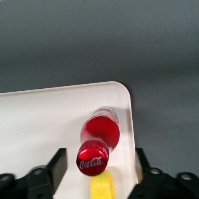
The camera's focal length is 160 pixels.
Report the depth value at point x=3, y=129. Report lengths in mm. Tell me briefly.
328 mm or so.
Report the depth value at the red bottle seen at x=100, y=130. Report lengths in mm. Tell me briefly.
181 mm or so.
Report the depth value at the tray seen at x=24, y=120. Report lengths in mm. Tell me briefly.
324 mm or so.
Report the depth value at point x=76, y=116. Report lengths in mm. Tell me briefly.
316 mm or so.
Report the depth value at point x=26, y=85. Report lengths in mm. Tell me briefly.
320 mm or so.
Report the depth value at point x=140, y=136. Report lengths in mm. Tell me briefly.
310 mm or so.
Say whether point x=163, y=121 is located less than 600 mm from the camera that shot this.
yes
